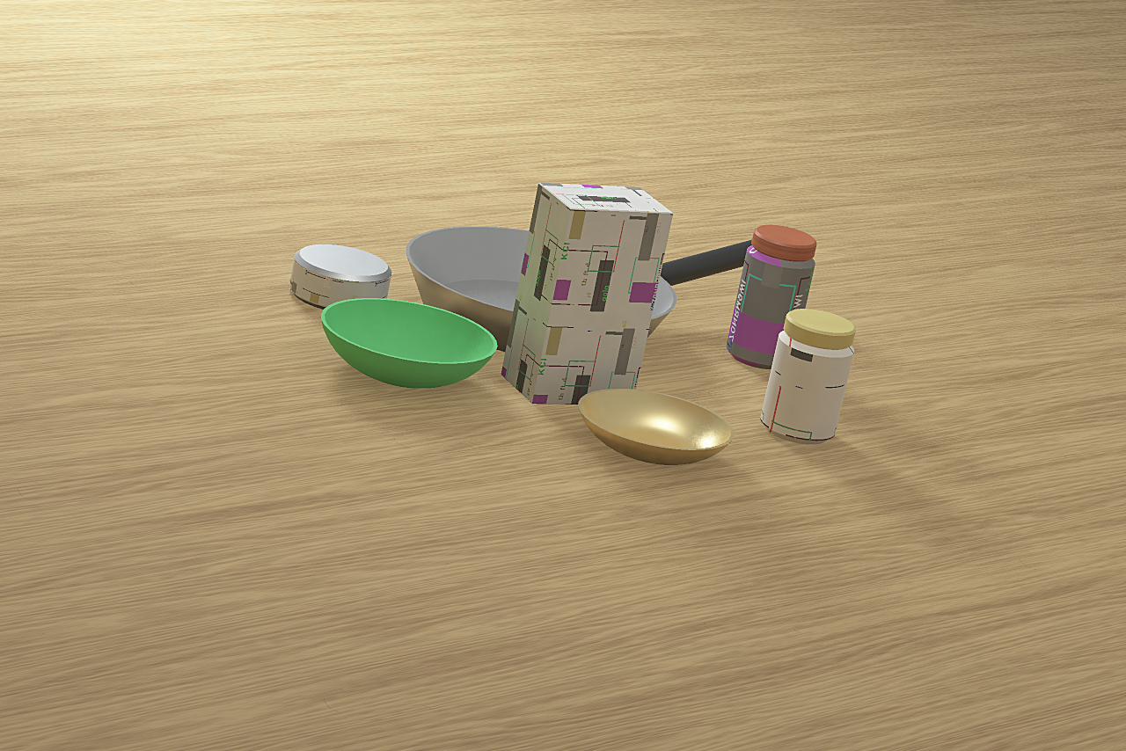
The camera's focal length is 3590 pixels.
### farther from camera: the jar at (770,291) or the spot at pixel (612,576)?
The jar at (770,291)

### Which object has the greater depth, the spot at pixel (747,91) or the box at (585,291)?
The spot at pixel (747,91)

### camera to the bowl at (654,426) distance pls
2.92m

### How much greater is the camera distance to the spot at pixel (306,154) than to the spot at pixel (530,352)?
0.54m

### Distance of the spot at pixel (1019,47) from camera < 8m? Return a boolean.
True

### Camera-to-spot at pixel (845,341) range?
2.95m

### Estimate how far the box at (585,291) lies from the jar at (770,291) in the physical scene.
0.25m

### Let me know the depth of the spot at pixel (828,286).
3.40m

